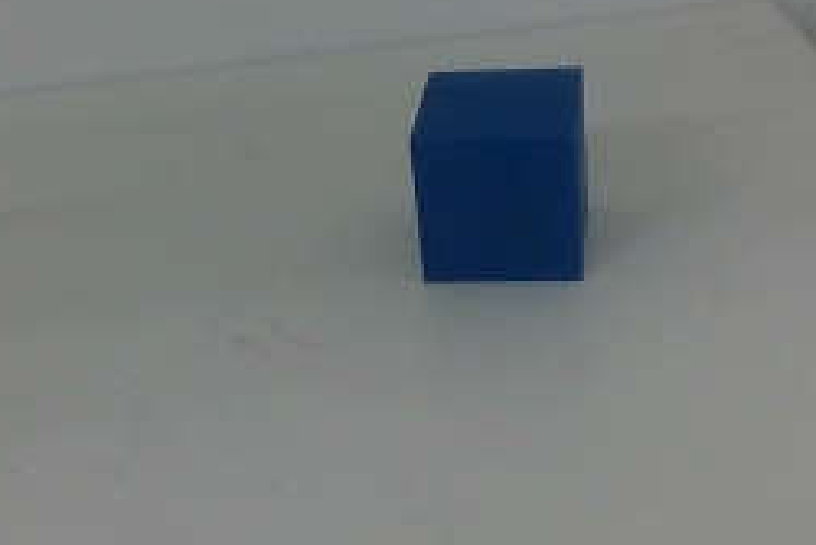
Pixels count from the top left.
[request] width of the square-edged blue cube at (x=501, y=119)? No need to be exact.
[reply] 5 centimetres
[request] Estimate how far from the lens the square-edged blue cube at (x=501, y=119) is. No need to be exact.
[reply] 44 centimetres
